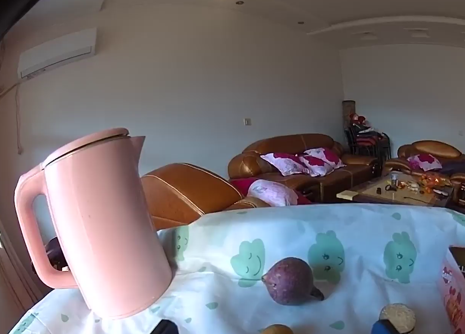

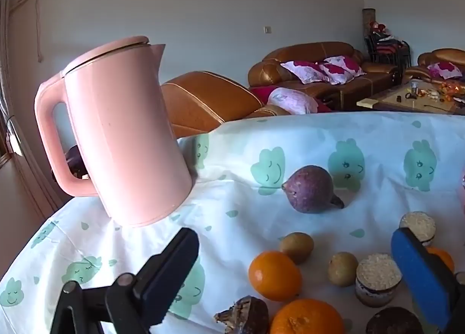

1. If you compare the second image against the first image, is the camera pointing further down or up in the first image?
Up
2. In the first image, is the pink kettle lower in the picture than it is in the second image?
Yes
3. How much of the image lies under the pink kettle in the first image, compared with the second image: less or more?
Less
